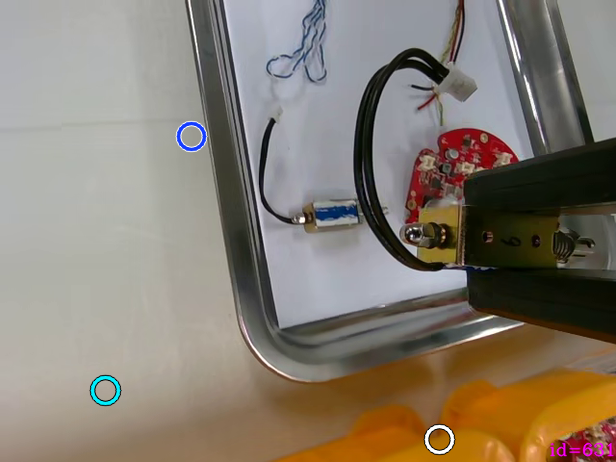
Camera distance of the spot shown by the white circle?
around 154 mm
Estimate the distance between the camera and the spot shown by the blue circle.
around 208 mm
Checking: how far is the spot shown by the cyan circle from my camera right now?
around 180 mm
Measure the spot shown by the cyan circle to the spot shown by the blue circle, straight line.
around 137 mm
